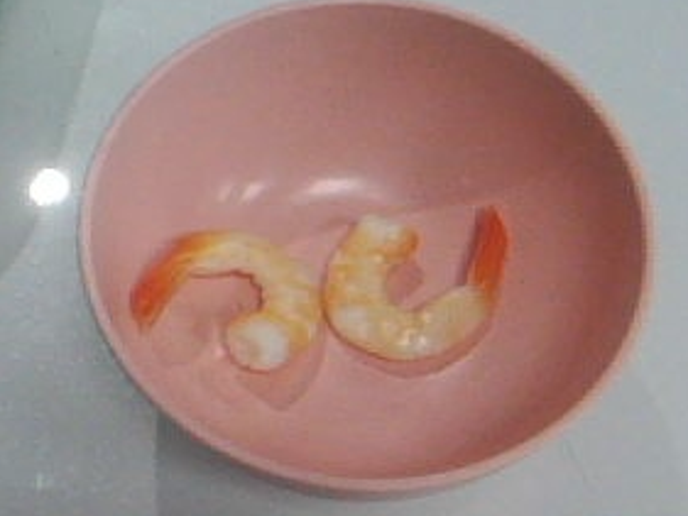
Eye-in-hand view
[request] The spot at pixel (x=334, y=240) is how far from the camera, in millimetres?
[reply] 338 millimetres
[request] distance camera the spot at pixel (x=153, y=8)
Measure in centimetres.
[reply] 39.3 centimetres
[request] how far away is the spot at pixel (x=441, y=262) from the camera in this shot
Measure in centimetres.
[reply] 33.5 centimetres
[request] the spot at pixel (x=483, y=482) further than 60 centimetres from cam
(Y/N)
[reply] N
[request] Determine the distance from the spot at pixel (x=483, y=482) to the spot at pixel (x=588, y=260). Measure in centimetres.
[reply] 6.4 centimetres
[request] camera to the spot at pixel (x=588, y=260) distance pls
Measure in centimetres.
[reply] 30.8 centimetres
